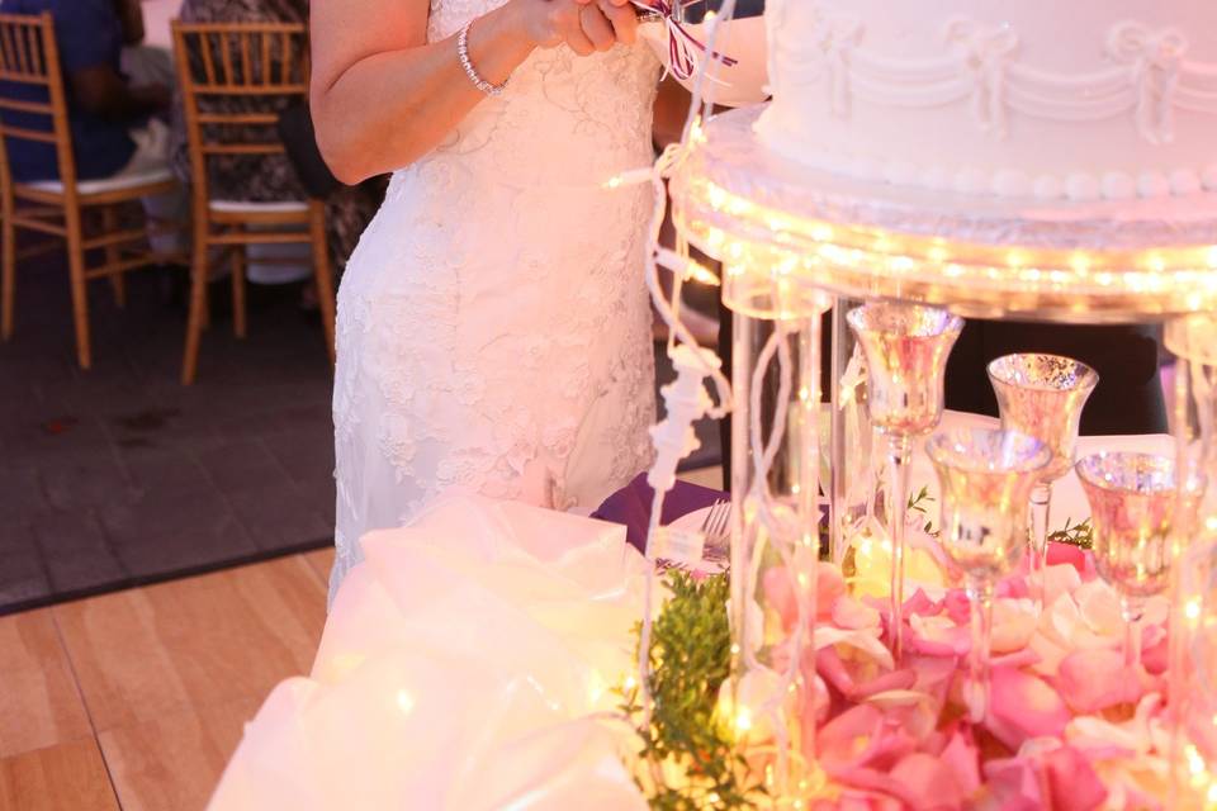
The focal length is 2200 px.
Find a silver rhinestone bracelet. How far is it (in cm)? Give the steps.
Position in the image: (470, 67)
Opposite edges: (458, 34), (491, 95)
Apparent size = √((491 − 458)² + (95 − 34)²) = 69 px
Real size ≈ 6.9 cm
Depth = focal length × real size ÷ apparent size = 2200 × 6.9 ÷ 69 = 220.0 cm
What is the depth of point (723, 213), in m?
1.646
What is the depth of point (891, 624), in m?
1.835
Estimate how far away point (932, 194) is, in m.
1.606
